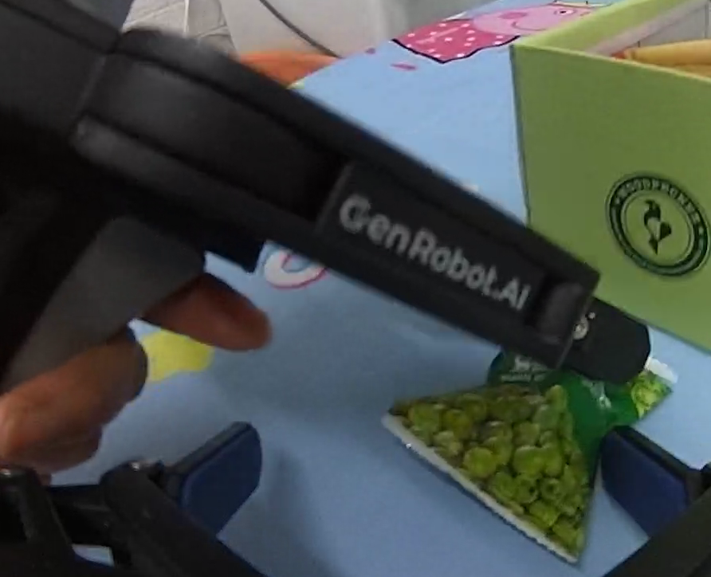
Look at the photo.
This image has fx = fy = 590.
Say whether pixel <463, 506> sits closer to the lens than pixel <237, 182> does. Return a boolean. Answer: false
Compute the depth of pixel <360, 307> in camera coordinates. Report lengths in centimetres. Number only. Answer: 23.0
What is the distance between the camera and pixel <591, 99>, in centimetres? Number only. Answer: 15.4
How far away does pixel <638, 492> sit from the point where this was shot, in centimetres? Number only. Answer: 10.8
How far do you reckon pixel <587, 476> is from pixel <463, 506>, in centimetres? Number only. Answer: 3.6
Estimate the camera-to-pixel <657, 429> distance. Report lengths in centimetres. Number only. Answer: 15.3
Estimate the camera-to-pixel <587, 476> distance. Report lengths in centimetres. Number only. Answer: 13.8
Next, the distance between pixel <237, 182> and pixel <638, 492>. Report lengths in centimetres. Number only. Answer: 9.9
